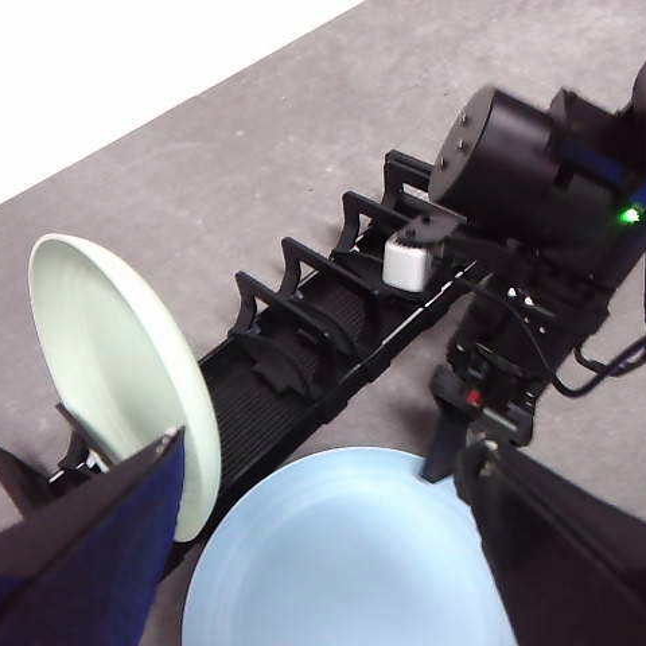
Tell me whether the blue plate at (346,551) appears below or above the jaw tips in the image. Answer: below
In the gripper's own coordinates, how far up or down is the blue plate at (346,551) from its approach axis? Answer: down 20.7 cm
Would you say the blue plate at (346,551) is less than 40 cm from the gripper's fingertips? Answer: yes
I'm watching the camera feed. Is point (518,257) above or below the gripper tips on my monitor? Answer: above
